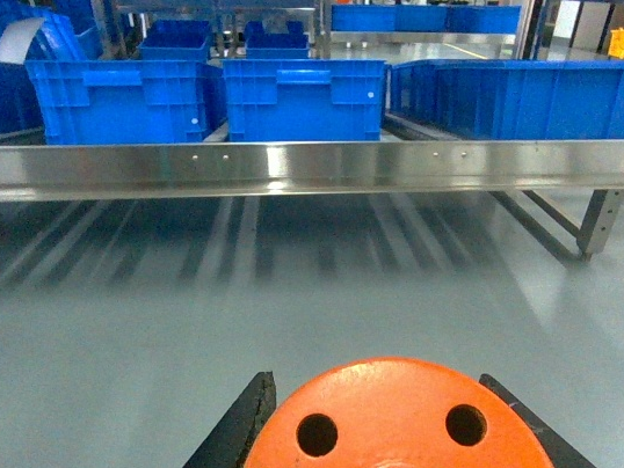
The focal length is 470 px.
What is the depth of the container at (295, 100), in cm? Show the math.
True size ~ 29.3 cm
Opposite edges: (227, 100), (382, 100)
Apparent size = 382 - 227 = 155 px
Depth = focal length * true size / apparent size = 470 * 29.3 / 155 = 88.8 cm
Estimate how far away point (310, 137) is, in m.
0.946
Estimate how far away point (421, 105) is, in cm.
140.8
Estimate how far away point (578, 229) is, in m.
1.295
